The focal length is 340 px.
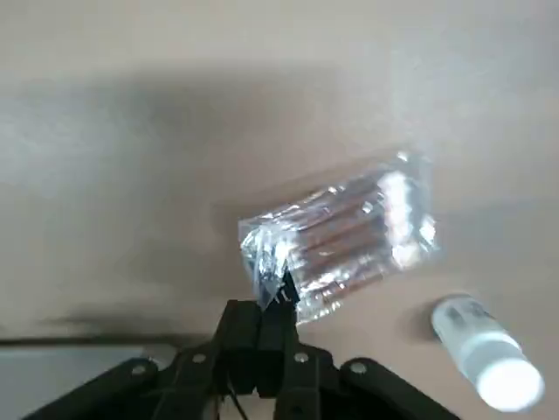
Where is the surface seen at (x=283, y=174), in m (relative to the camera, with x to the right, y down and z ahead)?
(0.001, -0.022, 0.193)

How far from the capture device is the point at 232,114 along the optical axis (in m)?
0.184

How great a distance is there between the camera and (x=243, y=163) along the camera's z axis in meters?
0.191

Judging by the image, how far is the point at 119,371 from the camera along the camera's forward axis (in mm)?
96

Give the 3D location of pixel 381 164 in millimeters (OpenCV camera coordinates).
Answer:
(56, -28, 190)

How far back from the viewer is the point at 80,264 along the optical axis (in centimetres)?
21.3

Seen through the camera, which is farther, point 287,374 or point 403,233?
point 403,233

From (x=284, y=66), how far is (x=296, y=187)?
0.214 feet

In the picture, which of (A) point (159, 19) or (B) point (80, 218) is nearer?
(A) point (159, 19)

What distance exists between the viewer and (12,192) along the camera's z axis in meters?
0.200

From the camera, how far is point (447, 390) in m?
0.237

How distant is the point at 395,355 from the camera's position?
229 mm

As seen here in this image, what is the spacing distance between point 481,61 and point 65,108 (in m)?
0.224

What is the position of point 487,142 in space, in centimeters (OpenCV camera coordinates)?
(11.3, -3.9, 18.5)

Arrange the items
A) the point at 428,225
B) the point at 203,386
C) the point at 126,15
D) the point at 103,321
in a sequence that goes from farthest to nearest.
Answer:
1. the point at 103,321
2. the point at 428,225
3. the point at 126,15
4. the point at 203,386

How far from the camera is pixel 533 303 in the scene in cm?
21.4

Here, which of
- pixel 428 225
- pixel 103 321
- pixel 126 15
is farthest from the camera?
pixel 103 321

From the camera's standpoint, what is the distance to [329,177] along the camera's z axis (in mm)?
193

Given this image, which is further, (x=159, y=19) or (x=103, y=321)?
(x=103, y=321)

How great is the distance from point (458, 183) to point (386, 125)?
5.4 cm

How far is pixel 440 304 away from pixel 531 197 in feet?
0.272

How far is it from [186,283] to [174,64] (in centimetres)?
12.9

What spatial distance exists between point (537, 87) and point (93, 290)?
285mm
